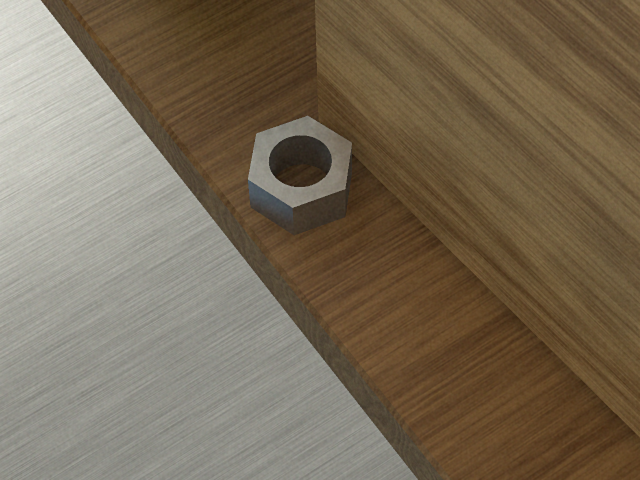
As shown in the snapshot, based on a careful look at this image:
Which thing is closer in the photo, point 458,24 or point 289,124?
point 458,24

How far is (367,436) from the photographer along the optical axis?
1414 millimetres

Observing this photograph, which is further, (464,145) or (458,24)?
(464,145)

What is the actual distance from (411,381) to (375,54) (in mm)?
124

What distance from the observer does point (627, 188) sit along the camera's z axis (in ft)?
1.788

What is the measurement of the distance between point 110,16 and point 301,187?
0.442ft

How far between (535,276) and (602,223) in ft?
0.225

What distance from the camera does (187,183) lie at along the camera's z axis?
2.423 feet

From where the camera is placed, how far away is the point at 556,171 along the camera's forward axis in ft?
1.892

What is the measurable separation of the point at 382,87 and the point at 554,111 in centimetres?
11.0

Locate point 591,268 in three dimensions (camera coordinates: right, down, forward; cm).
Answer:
(9.3, 1.0, 59.6)

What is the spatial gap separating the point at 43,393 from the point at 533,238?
2.901 ft

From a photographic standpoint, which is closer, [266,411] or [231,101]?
[231,101]

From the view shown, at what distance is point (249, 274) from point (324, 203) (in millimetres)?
817

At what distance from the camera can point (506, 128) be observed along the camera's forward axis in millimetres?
588

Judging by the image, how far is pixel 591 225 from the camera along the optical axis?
0.578m

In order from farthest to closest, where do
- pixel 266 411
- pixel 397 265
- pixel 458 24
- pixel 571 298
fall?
pixel 266 411 > pixel 397 265 > pixel 571 298 > pixel 458 24

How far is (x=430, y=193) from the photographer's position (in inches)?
26.38

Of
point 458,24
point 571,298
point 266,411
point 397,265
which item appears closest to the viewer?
point 458,24

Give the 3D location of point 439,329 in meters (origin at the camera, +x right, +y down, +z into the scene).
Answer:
(0.046, 0.034, 0.671)

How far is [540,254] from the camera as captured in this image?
2.041 ft

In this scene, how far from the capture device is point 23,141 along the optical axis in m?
1.576

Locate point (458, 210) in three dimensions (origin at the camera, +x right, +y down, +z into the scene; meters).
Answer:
(0.052, -0.011, 0.658)
